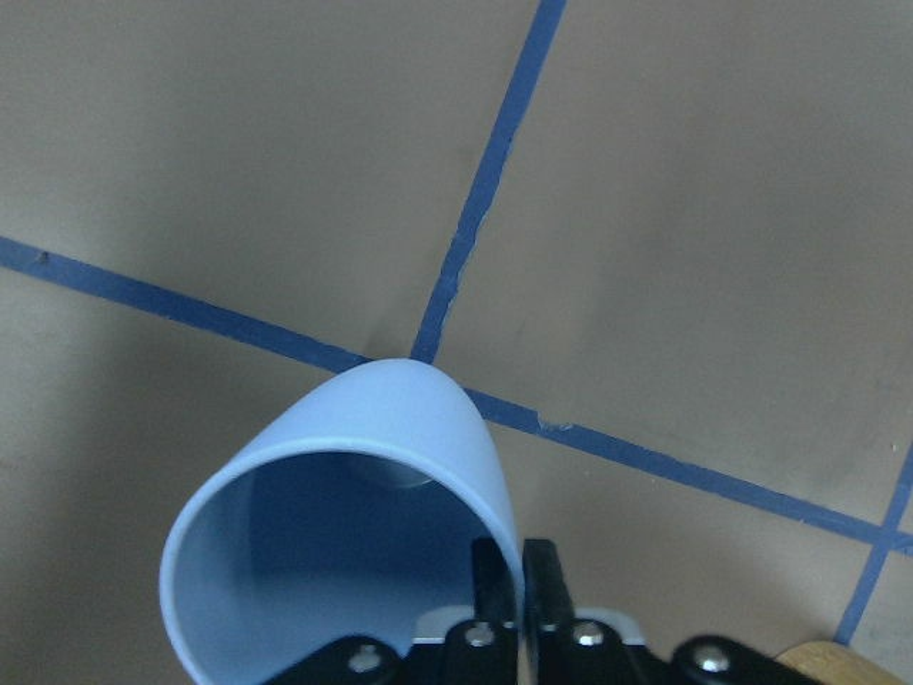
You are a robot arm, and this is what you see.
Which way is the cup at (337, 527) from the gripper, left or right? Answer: Left
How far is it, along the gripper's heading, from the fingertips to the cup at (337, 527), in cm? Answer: 4.7 cm
